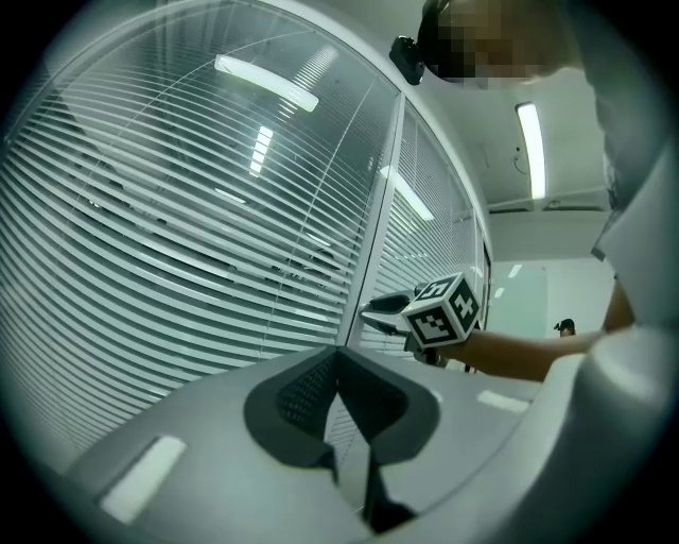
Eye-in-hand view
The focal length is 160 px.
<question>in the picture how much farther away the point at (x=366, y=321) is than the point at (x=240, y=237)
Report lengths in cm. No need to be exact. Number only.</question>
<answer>9</answer>
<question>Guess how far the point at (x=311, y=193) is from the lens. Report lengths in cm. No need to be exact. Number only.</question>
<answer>31</answer>
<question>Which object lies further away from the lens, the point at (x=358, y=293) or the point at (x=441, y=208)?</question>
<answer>point at (x=441, y=208)</answer>
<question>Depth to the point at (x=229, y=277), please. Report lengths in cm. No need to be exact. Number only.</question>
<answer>22</answer>
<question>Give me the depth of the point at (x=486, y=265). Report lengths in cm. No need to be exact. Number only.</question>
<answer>172</answer>
